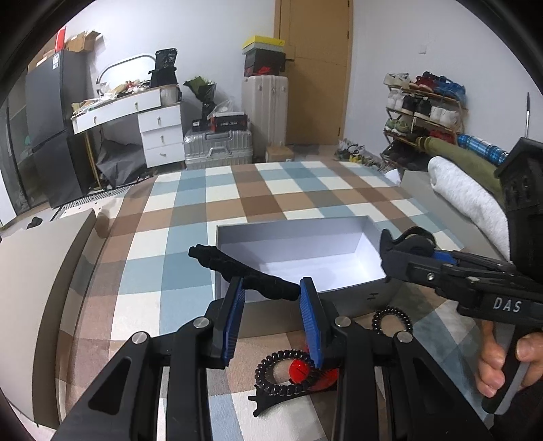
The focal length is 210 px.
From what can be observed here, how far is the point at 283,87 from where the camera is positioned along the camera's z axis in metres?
1.33

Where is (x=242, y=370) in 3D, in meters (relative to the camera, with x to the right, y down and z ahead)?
(-0.026, 0.124, 0.156)

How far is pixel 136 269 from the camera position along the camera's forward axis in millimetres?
238

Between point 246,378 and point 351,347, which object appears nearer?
point 351,347

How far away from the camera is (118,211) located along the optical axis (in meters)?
0.34

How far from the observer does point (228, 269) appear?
0.14m

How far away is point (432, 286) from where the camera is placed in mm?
100

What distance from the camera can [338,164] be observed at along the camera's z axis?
1.883 feet

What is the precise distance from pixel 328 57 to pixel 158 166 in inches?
80.56

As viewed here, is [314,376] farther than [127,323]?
No

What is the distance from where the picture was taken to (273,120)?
148.4 cm

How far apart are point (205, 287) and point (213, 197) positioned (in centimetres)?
20.8

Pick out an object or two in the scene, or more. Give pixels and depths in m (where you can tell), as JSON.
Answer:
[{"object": "black spiral hair tie", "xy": [285, 371]}, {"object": "open grey box", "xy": [305, 251], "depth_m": 0.253}, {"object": "long black hair clip", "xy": [244, 269]}]

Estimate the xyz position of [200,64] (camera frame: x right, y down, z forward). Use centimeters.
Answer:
(-64.0, -150.0, 134.9)

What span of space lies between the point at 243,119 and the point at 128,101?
90.4 cm

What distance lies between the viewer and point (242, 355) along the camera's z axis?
0.554 ft

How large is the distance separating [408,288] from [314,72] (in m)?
2.31

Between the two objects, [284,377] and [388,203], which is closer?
[284,377]
